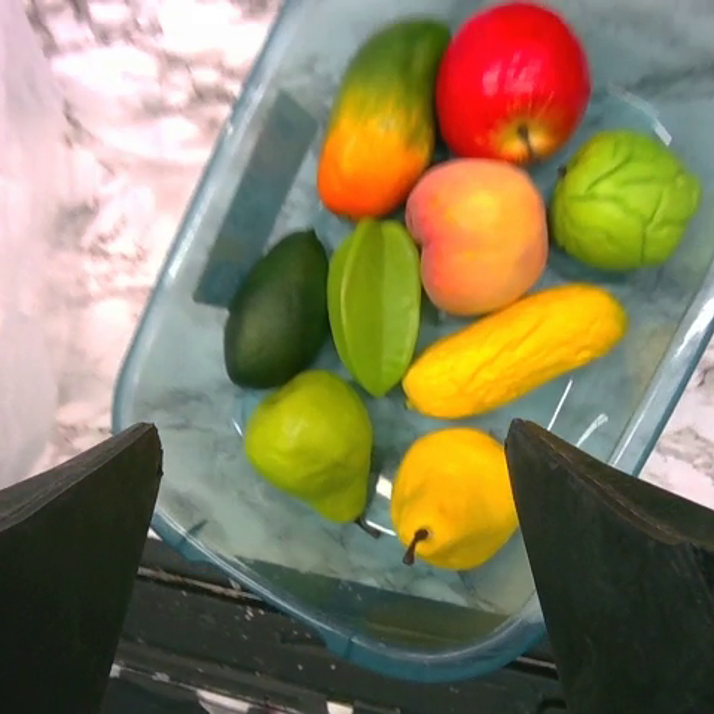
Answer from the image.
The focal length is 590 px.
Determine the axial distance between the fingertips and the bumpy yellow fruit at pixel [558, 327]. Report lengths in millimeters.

122 millimeters

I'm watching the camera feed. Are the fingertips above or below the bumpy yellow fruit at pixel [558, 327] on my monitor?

Below

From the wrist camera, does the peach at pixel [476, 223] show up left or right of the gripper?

Right

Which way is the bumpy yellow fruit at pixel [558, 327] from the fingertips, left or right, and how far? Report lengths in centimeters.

Right: 11.0 centimeters

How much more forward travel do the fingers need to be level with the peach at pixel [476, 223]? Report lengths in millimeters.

149 millimeters

